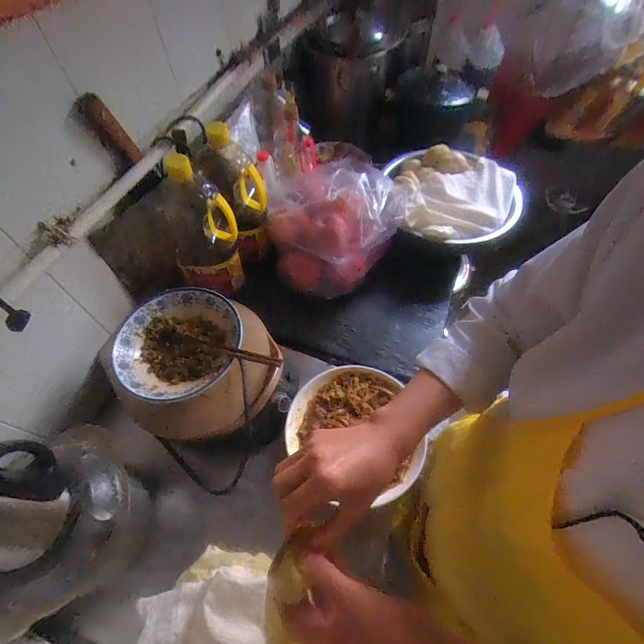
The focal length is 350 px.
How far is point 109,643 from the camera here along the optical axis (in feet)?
1.769

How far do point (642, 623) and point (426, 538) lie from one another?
1.277 ft

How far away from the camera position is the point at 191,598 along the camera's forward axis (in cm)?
50.5

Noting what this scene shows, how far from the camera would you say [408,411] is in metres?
0.391

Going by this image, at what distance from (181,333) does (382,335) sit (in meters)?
0.413

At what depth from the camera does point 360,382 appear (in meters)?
0.690

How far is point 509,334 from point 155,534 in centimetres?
59.9

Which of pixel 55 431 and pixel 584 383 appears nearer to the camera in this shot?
pixel 584 383

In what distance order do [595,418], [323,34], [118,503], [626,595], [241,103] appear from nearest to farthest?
[626,595], [595,418], [118,503], [241,103], [323,34]

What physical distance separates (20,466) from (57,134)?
44.2 centimetres

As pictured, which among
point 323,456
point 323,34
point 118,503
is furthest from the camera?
point 323,34

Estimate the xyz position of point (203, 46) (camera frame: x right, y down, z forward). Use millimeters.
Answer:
(-227, -528, 667)

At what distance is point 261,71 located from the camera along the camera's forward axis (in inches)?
30.59

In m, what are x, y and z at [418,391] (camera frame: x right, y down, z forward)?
(0.112, 0.080, 0.403)

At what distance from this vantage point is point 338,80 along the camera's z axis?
948mm

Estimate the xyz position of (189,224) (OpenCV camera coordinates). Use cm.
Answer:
(-25.1, -18.6, 66.2)

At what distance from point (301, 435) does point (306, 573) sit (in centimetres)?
31.8

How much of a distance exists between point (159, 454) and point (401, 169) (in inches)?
35.86

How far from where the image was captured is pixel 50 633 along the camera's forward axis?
51.3 cm

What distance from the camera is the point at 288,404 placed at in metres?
0.659

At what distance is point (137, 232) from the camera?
63.8 cm

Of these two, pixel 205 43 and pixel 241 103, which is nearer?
pixel 205 43

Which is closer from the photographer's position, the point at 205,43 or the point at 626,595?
the point at 626,595
